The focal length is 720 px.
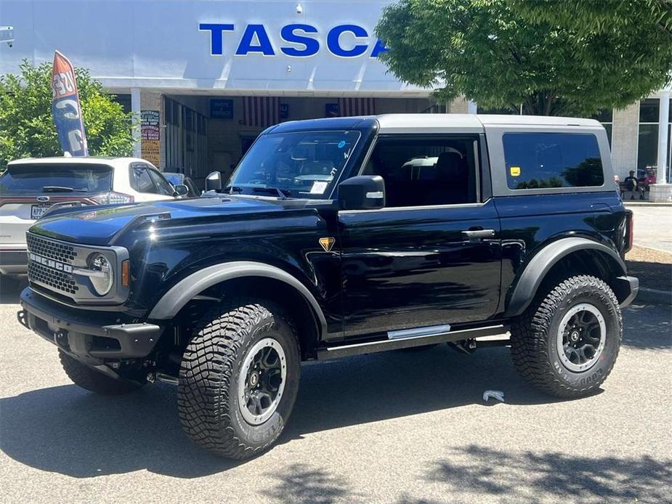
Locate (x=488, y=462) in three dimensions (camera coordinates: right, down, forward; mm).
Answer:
(922, 1276, 4324)

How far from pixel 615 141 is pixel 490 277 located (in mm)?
29254

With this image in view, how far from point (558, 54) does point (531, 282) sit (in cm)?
662

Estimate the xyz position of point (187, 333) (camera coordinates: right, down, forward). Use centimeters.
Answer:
(-94, 52, 452)

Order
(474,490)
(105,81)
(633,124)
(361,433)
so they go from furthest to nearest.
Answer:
(633,124) → (105,81) → (361,433) → (474,490)

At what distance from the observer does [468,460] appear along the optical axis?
437 centimetres

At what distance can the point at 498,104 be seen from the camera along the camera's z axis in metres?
12.9

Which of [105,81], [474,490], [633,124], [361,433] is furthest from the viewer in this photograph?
[633,124]

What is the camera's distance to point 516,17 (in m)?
10.8

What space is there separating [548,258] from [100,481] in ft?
11.2

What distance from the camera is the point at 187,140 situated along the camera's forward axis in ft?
107

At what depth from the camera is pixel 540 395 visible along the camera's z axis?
561 centimetres

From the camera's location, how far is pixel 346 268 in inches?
184

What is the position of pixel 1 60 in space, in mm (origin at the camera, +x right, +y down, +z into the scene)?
(-10884, -6221, 23250)

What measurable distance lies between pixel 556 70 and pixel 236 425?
9.02 meters

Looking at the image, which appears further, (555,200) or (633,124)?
(633,124)

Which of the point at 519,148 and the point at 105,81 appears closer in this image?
the point at 519,148

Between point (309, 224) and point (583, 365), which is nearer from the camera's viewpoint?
point (309, 224)

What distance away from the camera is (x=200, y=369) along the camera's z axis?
4.13 meters

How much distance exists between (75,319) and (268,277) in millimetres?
1152

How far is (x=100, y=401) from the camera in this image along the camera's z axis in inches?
213

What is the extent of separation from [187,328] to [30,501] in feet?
4.26

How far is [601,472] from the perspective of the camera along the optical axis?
4195 millimetres
